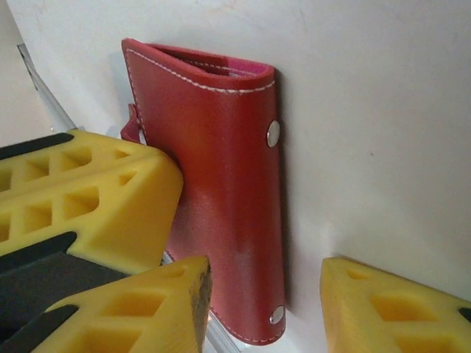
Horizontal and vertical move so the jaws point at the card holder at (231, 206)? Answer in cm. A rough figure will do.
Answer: 1 cm left, 2 cm up.
